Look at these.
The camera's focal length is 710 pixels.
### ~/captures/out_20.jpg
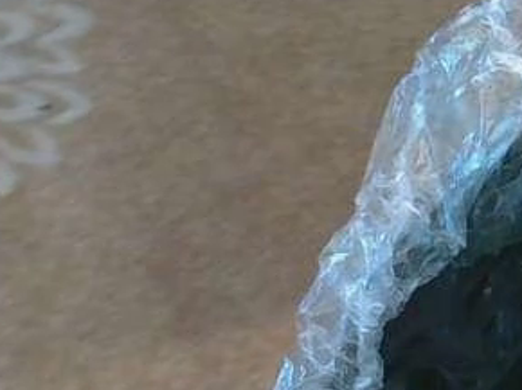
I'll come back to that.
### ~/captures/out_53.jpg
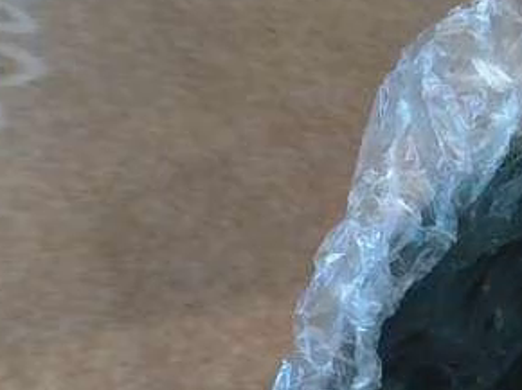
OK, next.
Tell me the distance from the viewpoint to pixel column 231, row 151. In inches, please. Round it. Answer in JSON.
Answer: {"estimate_in": 22}
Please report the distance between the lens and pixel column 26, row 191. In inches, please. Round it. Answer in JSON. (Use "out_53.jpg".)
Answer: {"estimate_in": 20}
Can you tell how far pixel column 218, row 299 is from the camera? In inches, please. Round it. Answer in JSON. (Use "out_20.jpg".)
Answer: {"estimate_in": 21}
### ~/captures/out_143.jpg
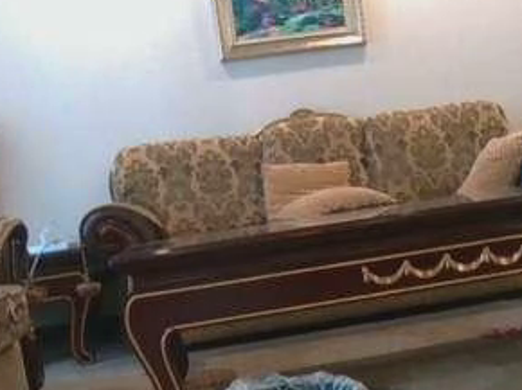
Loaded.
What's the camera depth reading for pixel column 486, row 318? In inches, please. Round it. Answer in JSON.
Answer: {"estimate_in": 110}
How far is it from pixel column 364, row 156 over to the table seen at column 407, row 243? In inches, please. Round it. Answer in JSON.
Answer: {"estimate_in": 76}
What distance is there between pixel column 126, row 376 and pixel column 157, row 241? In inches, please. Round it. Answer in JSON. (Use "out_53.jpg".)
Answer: {"estimate_in": 4}
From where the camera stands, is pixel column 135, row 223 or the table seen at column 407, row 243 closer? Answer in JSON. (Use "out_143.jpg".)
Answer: {"estimate": "table seen at column 407, row 243"}
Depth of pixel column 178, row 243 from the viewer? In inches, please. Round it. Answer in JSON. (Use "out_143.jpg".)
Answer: {"estimate_in": 74}
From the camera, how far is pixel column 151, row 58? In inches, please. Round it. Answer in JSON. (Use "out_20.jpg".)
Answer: {"estimate_in": 26}
